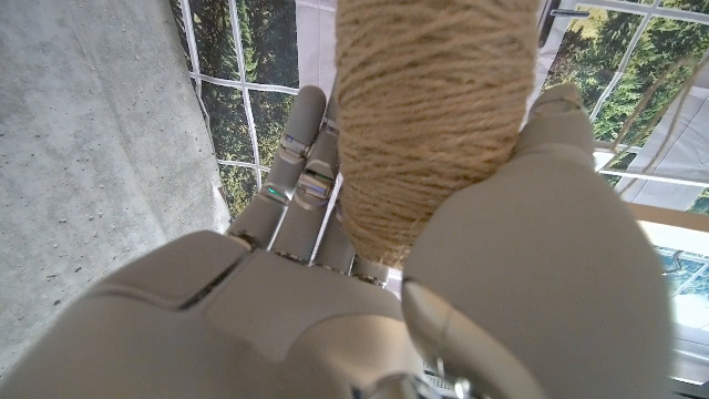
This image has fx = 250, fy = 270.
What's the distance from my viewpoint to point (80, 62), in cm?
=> 42.4 cm
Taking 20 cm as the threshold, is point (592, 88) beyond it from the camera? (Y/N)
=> Y
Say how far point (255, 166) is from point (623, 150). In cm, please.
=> 83.9 cm
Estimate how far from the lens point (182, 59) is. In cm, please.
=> 56.4 cm
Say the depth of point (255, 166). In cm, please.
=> 68.0 cm
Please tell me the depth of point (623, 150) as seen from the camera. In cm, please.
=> 49.7 cm
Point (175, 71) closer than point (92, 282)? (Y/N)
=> N
